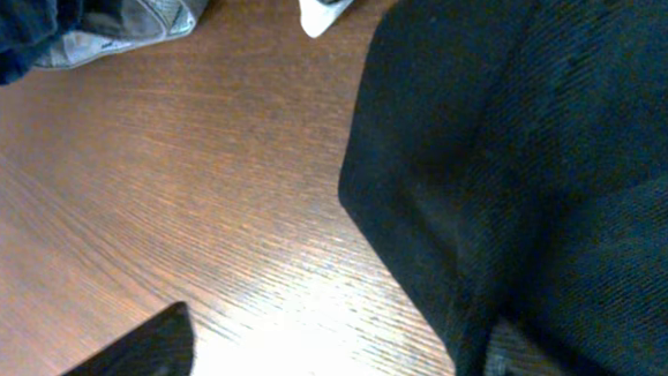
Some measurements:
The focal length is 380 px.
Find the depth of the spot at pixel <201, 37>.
18.6 centimetres
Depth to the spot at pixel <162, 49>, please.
20.4 centimetres
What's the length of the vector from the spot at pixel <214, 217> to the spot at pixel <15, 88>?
25.9 centimetres
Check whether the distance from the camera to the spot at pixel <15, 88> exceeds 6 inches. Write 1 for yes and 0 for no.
1
